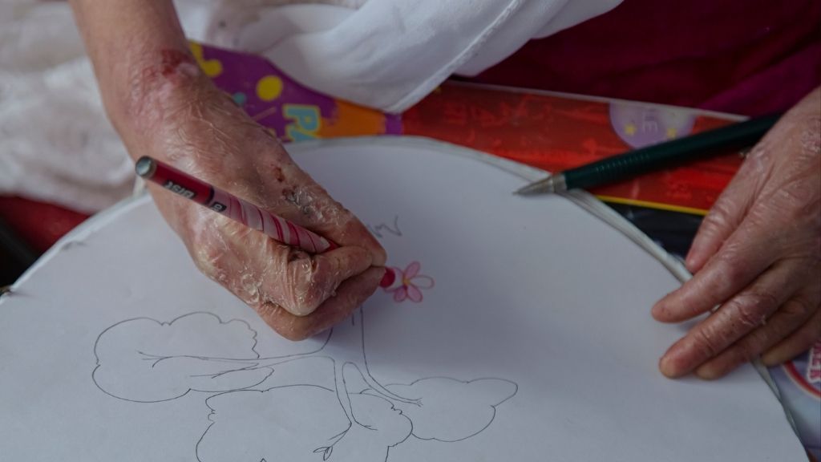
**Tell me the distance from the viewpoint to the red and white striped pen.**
about 0.446 m

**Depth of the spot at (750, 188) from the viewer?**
about 0.564 m

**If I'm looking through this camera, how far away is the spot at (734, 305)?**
about 0.531 m

